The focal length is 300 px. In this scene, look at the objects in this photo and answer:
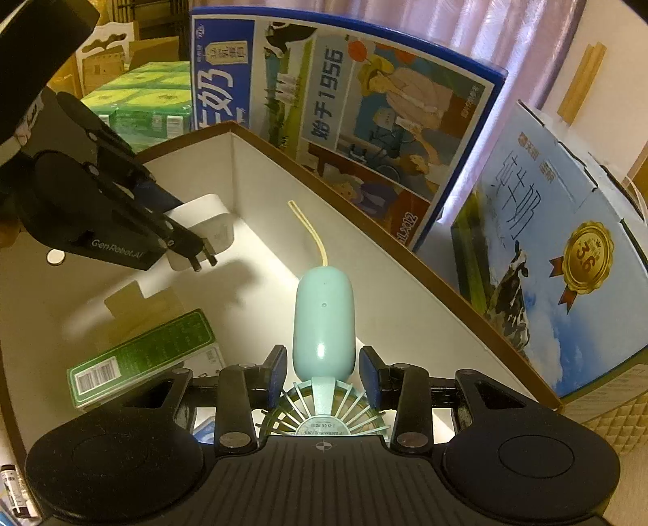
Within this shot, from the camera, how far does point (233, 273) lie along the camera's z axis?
0.284 m

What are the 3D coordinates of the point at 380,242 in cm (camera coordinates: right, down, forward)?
(3.5, -2.4, 18.6)

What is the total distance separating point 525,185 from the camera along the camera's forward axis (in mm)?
213

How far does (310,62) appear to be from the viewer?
17.9 centimetres

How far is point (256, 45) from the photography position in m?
0.186

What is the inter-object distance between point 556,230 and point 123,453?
252 millimetres

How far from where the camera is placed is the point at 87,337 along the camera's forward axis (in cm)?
21.4

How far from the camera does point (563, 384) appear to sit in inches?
5.24

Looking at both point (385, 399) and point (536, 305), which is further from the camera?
point (536, 305)

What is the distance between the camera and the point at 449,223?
1.295 feet

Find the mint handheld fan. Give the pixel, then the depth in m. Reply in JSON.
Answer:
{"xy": [324, 319], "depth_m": 0.137}

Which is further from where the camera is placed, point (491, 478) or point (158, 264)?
point (158, 264)

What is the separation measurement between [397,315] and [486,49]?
103.0 centimetres

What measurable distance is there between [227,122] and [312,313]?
20.4 centimetres

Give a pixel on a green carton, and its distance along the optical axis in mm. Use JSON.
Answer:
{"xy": [142, 355], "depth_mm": 167}

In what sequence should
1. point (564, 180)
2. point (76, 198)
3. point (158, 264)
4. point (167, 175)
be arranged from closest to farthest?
point (76, 198) < point (564, 180) < point (167, 175) < point (158, 264)

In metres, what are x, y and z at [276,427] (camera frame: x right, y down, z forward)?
(-0.019, 0.061, 0.113)

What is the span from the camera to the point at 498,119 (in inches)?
33.23

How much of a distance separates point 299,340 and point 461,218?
0.309 metres
